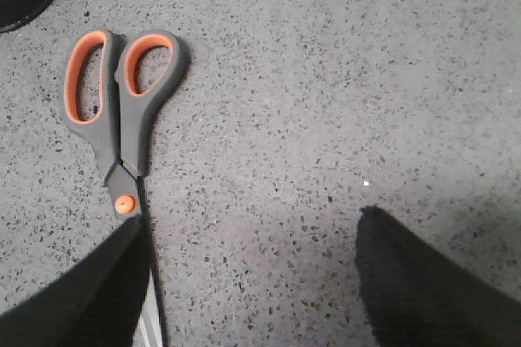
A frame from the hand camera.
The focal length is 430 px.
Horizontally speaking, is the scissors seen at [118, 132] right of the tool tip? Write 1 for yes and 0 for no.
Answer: 0
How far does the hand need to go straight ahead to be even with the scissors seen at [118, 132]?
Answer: around 132 mm
